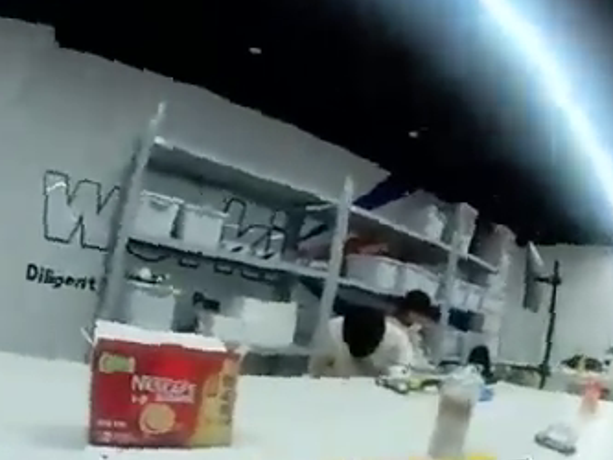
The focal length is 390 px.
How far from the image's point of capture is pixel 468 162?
3546 mm

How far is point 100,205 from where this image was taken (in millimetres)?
2426

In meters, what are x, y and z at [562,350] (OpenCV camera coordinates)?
(3.314, 1.498, 4.089)

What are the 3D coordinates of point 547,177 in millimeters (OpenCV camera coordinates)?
(2392, -614, 3374)

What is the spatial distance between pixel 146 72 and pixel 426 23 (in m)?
2.005

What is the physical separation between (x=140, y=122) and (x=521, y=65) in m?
2.619

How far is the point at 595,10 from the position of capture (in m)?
1.372

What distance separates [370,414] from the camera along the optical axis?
3.005ft

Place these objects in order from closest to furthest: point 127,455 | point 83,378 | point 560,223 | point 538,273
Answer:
point 127,455, point 83,378, point 538,273, point 560,223

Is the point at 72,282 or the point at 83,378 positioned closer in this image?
the point at 83,378

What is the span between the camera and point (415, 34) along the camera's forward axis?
208.1cm

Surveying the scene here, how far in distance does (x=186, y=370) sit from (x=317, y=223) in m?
2.932

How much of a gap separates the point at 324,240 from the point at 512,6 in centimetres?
240.8

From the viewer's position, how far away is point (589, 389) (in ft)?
3.424

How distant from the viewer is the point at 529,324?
4.287m

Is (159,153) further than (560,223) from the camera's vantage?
No

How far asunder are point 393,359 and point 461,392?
1.213 metres

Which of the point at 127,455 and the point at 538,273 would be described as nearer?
the point at 127,455

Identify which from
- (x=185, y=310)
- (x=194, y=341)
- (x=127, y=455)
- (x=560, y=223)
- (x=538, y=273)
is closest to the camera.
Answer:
(x=127, y=455)

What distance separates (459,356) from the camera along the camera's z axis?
379.6cm

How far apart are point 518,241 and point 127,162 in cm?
494.7

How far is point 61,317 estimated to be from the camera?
7.196ft

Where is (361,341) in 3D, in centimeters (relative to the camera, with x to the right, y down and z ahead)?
(24.5, 50.2, 169.6)
